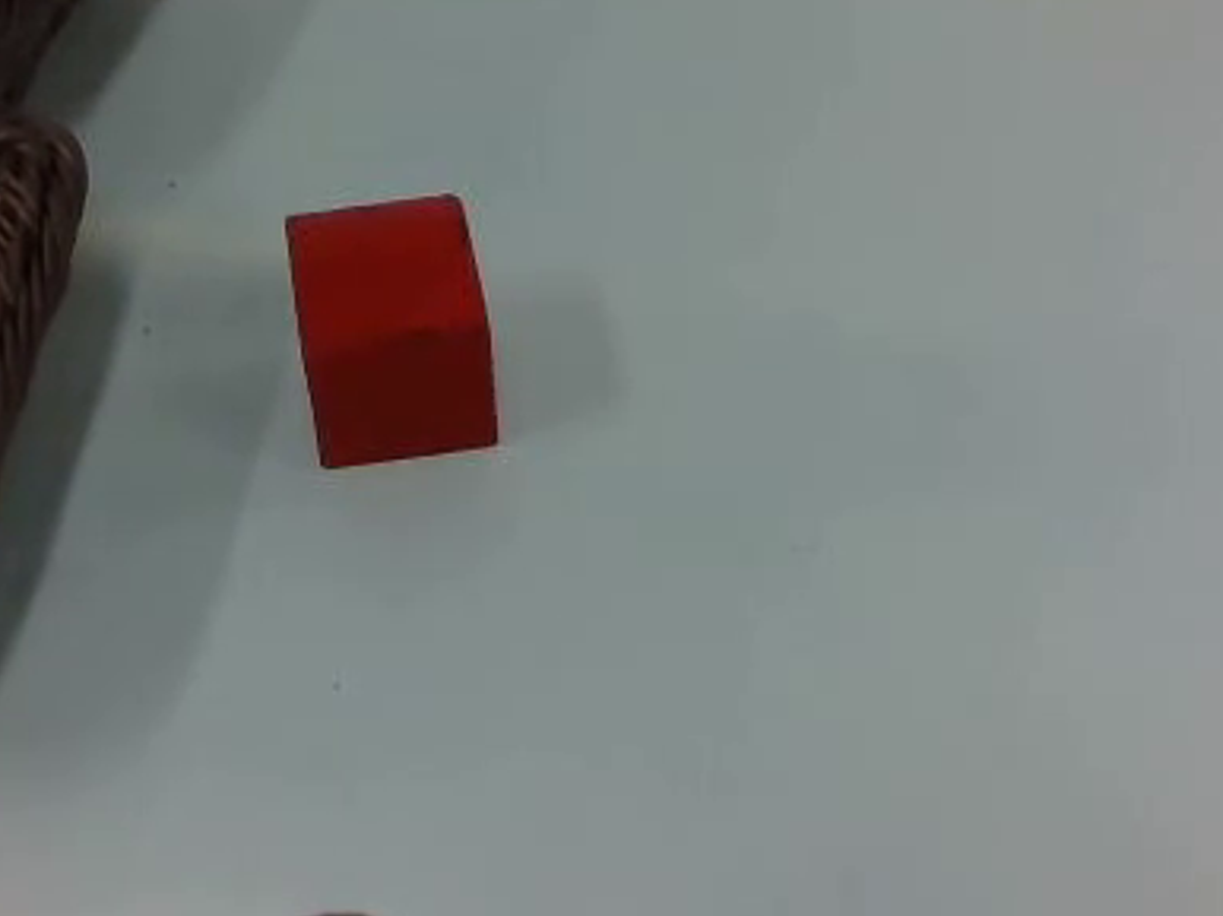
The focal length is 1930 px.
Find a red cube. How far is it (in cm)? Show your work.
Location: (394, 328)
Opposite edges: (375, 203), (413, 457)
Size in pixels = √((413 − 375)² + (457 − 203)²) = 257 px
Physical size ≈ 6.7 cm
Depth = focal length × physical size / size in pixels = 1930 × 6.7 / 257 = 50.3 cm
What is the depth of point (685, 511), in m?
0.499
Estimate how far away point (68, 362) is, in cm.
54.9
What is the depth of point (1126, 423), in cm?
51.1
